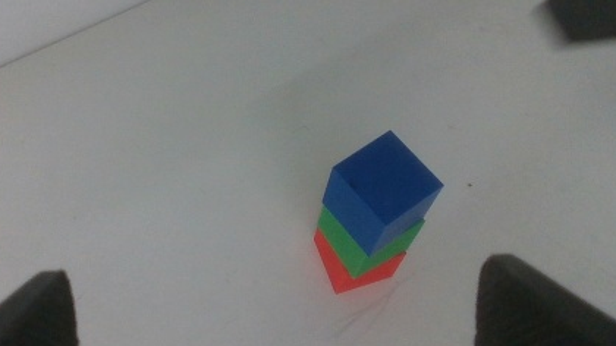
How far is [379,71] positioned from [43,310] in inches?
23.22

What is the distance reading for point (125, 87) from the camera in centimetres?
63.2

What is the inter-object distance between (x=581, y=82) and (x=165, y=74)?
40.9 cm

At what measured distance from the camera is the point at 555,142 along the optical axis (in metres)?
0.63

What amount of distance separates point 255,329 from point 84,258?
15.4 centimetres

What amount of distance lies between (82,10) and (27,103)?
10.3 cm

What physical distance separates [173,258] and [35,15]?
0.844 ft

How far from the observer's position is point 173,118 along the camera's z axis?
2.030ft

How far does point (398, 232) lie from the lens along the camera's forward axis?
43.3cm

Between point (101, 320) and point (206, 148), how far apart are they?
0.18 meters

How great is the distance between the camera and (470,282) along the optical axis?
1.805 feet

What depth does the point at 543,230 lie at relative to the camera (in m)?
0.58

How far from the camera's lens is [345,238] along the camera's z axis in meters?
0.47

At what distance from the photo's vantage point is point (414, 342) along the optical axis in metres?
0.52

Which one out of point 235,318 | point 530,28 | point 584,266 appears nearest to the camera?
point 235,318

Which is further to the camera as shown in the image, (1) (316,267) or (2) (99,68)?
(2) (99,68)

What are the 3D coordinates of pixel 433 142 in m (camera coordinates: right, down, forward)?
(0.116, -0.028, 0.624)

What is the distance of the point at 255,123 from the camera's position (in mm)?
624

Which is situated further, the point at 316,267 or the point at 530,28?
the point at 530,28

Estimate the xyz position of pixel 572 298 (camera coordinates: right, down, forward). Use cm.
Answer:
(3.9, 1.8, 10.2)

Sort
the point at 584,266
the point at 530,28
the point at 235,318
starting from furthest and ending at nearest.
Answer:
the point at 530,28
the point at 584,266
the point at 235,318

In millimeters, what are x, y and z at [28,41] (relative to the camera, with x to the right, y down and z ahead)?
(-263, -124, 608)

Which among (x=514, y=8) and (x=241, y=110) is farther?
(x=514, y=8)
